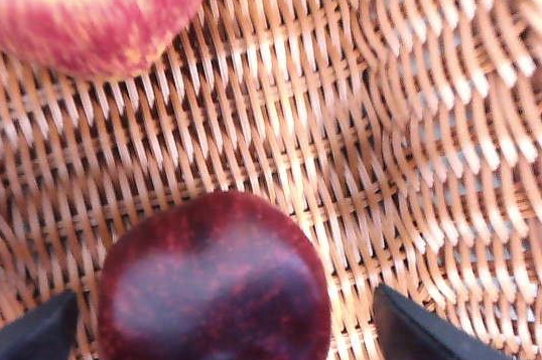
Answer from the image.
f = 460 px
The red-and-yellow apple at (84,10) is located 7.9 cm from the end effector's fingertips.
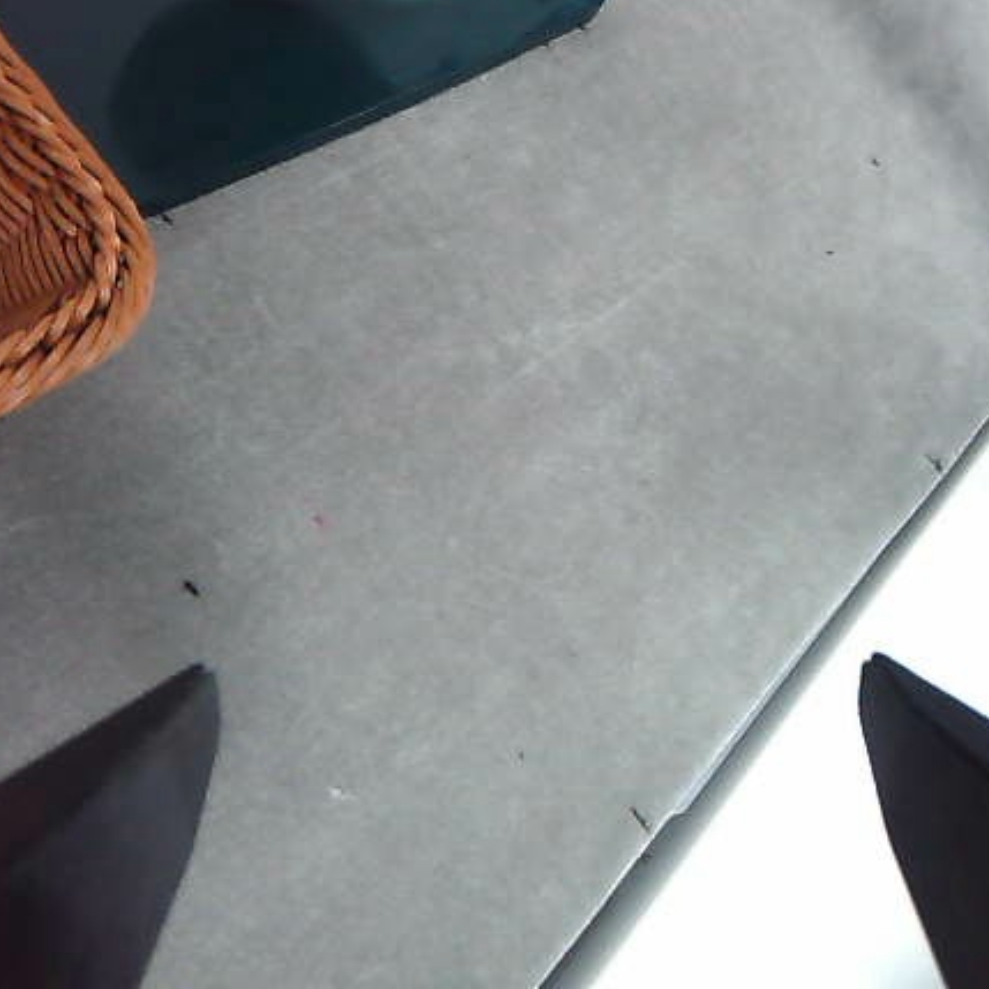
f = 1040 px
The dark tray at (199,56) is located 31.3 cm from the end effector's fingertips.
